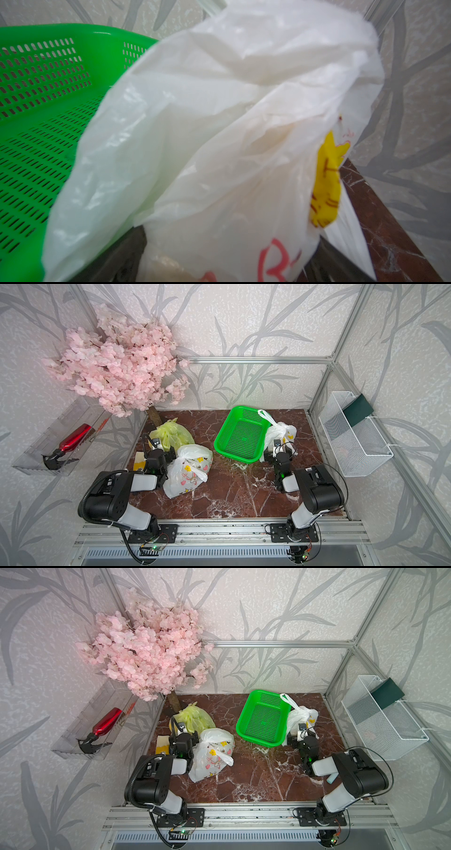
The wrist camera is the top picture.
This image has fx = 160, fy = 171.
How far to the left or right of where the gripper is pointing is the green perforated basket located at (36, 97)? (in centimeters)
left by 26.7 cm

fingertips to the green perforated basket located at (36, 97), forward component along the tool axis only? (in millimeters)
165 mm

